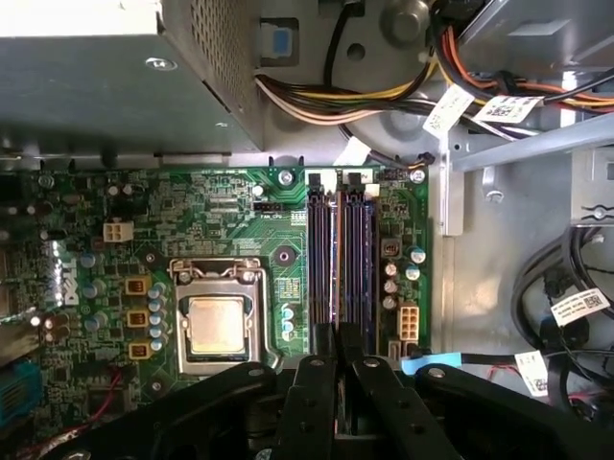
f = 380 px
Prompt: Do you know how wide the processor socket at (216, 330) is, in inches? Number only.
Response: 1.2

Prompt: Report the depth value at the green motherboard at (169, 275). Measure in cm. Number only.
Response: 21.1

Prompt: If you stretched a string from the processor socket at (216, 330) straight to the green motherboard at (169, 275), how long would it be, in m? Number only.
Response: 0.040

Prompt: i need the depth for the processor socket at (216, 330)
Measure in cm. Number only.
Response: 21.1

